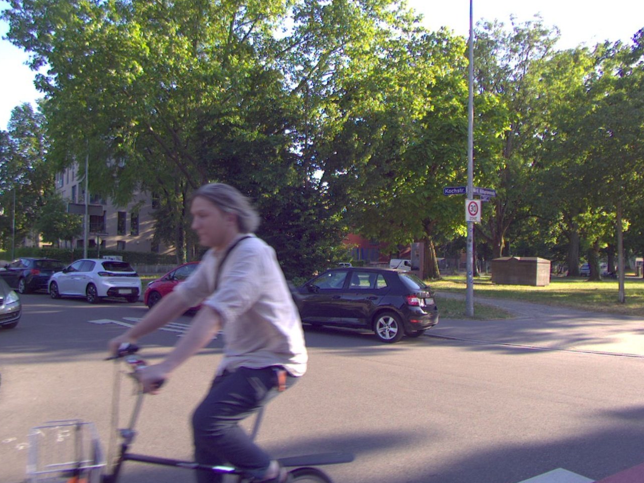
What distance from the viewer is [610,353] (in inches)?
356

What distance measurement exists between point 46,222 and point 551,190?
4081 centimetres

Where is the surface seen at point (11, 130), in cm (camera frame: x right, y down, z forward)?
(-3945, -1354, 5927)

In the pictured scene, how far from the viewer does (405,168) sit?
2754 cm

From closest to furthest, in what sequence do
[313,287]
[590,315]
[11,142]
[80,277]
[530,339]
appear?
1. [313,287]
2. [530,339]
3. [590,315]
4. [80,277]
5. [11,142]

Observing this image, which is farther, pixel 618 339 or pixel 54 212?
pixel 54 212

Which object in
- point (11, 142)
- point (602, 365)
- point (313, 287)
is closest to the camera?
point (313, 287)

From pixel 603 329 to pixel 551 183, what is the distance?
8226mm

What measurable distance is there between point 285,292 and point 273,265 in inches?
13.5

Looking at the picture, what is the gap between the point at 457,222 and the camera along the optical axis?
3169 centimetres

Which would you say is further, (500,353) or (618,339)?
(618,339)

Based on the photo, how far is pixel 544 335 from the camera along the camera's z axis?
36.1ft

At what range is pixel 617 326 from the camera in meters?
12.3

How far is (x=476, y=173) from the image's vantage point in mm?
25634

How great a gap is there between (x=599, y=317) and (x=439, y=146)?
1274cm

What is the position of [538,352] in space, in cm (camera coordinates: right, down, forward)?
(373, 185, 889)

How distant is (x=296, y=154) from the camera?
2093 cm

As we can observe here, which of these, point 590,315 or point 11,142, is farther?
point 11,142

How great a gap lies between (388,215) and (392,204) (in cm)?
365

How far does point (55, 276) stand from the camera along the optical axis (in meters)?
16.6

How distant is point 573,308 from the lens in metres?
15.3

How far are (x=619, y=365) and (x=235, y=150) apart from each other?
16.5 meters

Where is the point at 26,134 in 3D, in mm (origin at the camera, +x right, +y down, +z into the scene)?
(-36923, -12896, 58565)
